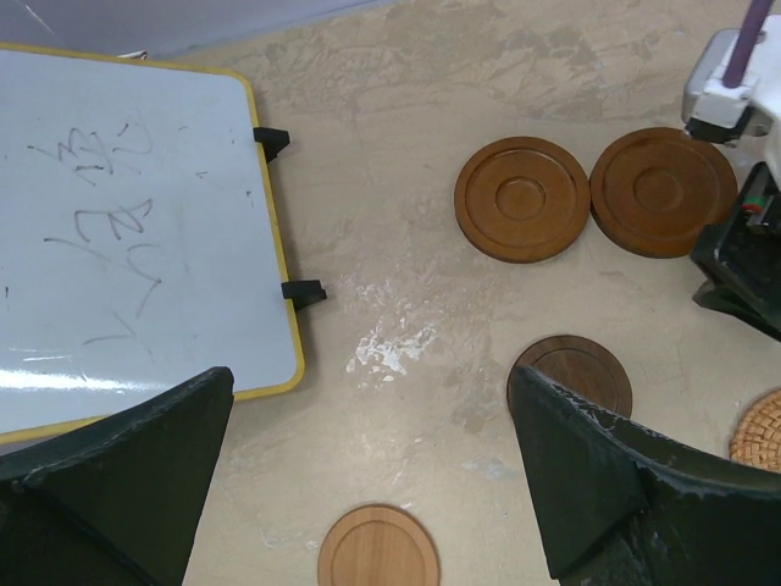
What lateral offset separates the coaster at pixel (521, 189) from the gripper's fingertips?
Options: left: 11 cm | right: 11 cm
right: 11 cm
Suppose you drive the end effector forward by 20 cm. Would you still come up short of the coaster at pixel (521, 189)?
Options: No | Yes
Yes
